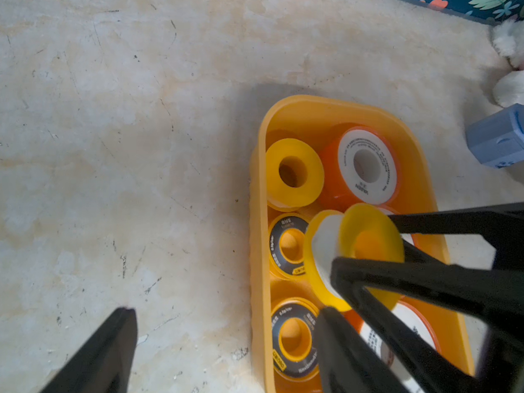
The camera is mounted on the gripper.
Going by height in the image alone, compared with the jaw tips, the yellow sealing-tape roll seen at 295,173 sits higher.
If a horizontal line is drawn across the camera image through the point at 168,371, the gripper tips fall above it.
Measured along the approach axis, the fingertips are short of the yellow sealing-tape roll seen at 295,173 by 17 cm.
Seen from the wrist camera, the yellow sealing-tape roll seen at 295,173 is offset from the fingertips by 6 cm to the right.
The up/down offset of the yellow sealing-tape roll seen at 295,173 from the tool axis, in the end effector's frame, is 4 cm down.
